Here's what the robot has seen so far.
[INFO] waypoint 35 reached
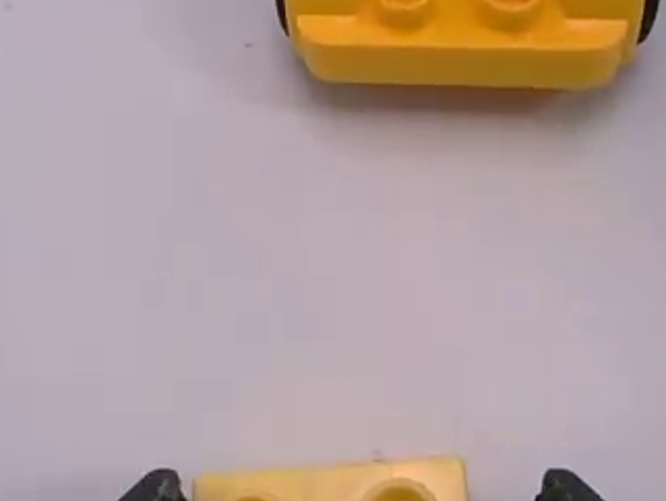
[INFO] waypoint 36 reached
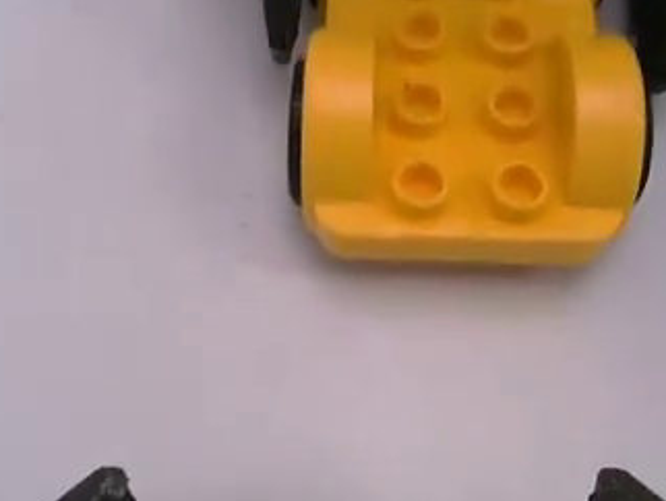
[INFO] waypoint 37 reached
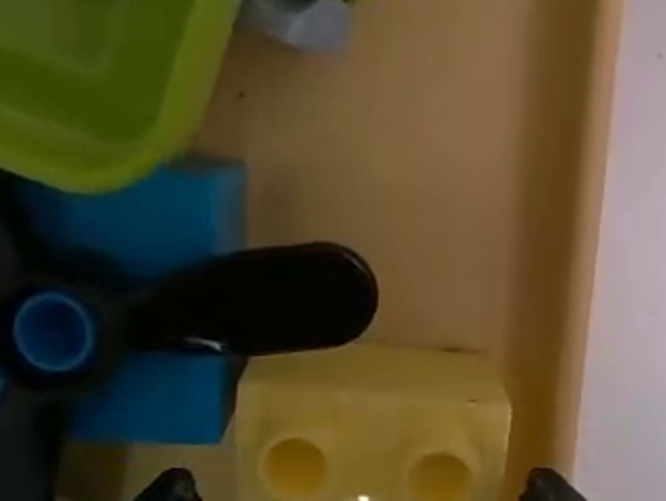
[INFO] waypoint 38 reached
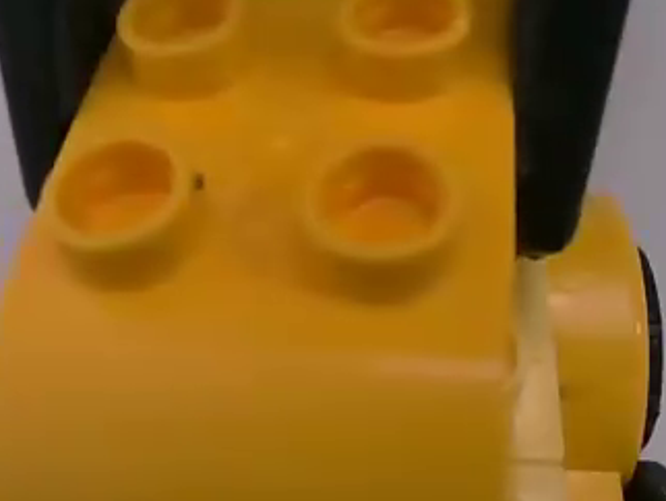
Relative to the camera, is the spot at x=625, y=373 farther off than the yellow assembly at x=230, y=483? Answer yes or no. Yes.
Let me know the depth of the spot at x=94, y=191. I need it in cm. Roughly 5.4 cm.
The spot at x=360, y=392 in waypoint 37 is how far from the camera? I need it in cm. Roughly 9.3 cm.
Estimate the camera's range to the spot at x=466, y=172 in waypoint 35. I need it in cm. Roughly 13.4 cm.
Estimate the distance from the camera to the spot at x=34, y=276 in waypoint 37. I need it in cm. Roughly 8.3 cm.
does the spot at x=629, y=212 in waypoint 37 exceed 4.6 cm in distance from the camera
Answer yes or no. Yes.
